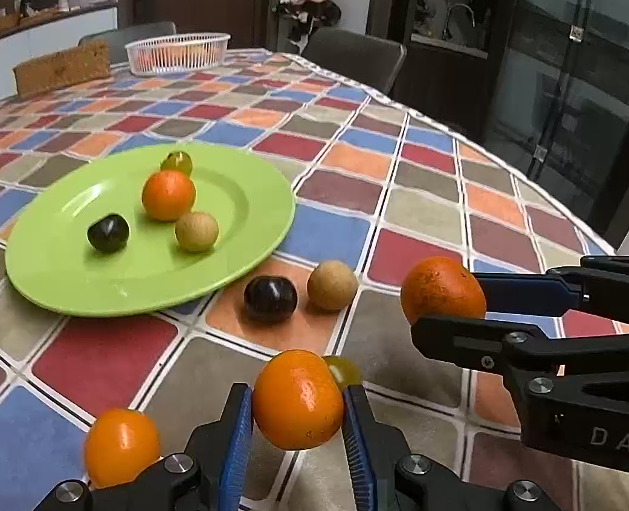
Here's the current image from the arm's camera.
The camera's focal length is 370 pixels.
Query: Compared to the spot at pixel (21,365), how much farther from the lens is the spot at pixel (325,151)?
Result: 25 cm.
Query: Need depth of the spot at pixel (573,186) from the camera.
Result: 109 cm.
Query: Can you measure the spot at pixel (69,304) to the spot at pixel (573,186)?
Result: 143 cm.
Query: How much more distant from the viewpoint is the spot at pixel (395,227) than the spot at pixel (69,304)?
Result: 12 cm.
